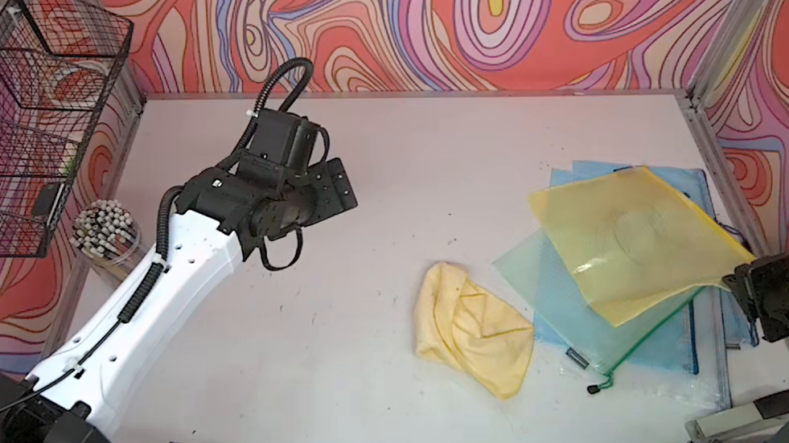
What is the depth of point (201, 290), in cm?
50.2
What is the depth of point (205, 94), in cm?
126.1
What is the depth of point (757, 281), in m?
0.75
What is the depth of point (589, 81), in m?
1.26
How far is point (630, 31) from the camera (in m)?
1.16
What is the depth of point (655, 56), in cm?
120.8
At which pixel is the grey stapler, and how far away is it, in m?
(760, 414), 0.786 m
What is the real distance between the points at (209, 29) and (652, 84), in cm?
93.1
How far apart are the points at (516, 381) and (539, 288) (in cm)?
15.9
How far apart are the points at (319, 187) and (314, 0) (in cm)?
51.8
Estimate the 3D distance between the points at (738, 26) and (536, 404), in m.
0.80
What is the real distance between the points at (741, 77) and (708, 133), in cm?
14.5
